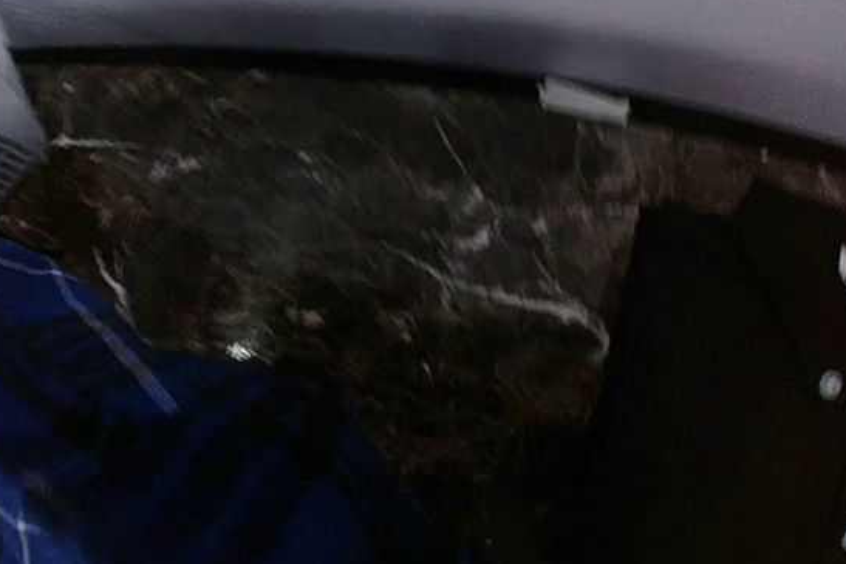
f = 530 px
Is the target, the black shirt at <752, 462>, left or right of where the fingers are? right
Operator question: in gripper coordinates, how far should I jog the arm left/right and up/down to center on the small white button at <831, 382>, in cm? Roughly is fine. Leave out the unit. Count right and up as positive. [22, -7]
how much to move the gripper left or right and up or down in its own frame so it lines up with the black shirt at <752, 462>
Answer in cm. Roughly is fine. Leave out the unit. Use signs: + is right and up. [17, -10]
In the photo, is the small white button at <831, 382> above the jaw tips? yes
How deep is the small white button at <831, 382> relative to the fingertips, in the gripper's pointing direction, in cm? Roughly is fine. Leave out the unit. 9
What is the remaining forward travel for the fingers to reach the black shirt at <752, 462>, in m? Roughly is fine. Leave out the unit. 0.07
